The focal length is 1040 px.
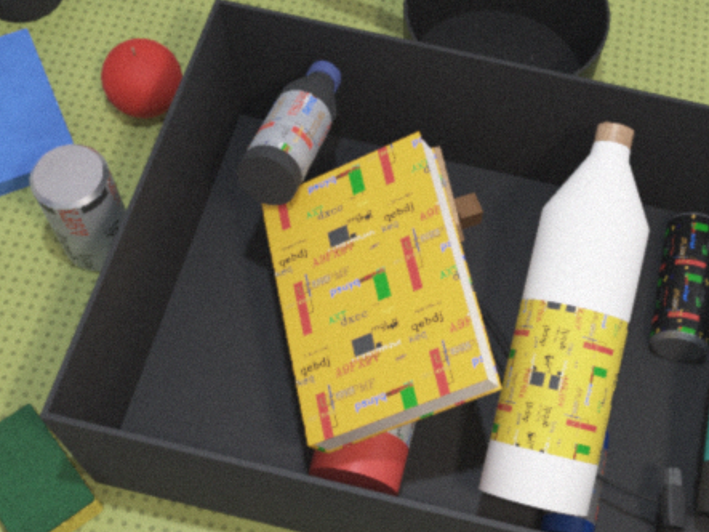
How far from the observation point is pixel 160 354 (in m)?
0.96

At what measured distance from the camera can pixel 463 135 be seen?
1.01 metres

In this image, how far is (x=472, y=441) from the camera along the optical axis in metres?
0.92

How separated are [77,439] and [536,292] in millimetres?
366

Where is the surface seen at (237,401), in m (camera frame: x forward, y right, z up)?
(0.939, -0.104, -0.121)

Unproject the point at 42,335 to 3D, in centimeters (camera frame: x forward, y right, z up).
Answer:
(97.5, -28.4, -6.4)

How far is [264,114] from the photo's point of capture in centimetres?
107.0

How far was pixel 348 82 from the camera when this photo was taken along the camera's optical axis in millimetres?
984

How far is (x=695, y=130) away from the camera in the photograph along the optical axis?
2.974ft

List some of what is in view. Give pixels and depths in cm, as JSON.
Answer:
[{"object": "sponge", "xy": [29, 481], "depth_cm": 87.4}, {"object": "book", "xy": [376, 297], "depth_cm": 80.1}, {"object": "can", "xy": [79, 202], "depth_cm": 89.9}, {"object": "cube", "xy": [468, 210], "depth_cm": 100.0}]

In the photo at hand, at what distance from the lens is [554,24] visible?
111.9 centimetres

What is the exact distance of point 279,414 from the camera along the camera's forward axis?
0.93 metres
